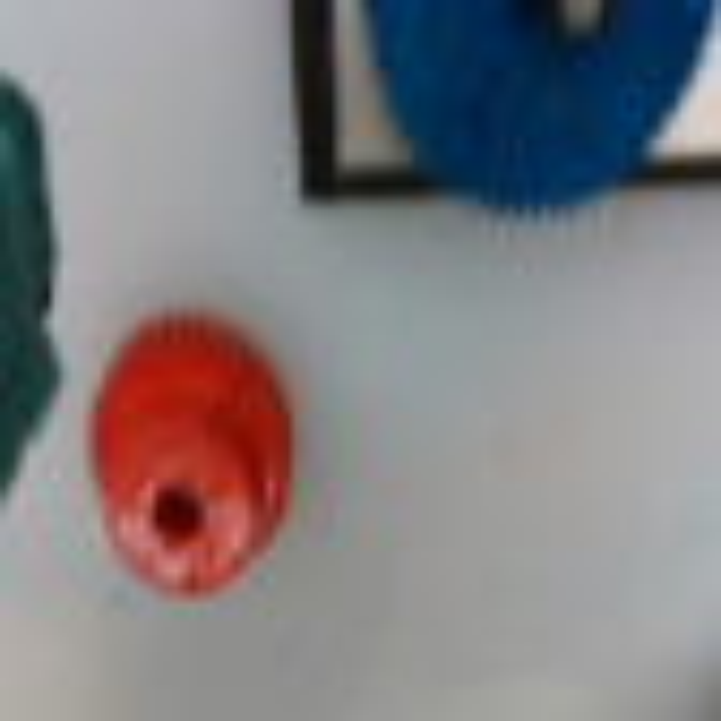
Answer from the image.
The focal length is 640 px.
<question>What's the range from the camera to the spot at [133, 304]?
A) 49.4 cm
B) 33.4 cm</question>
<answer>B) 33.4 cm</answer>
